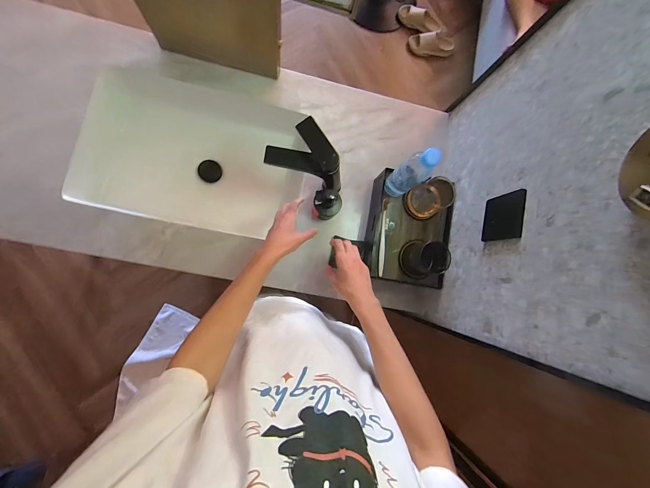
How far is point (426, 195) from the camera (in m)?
0.636
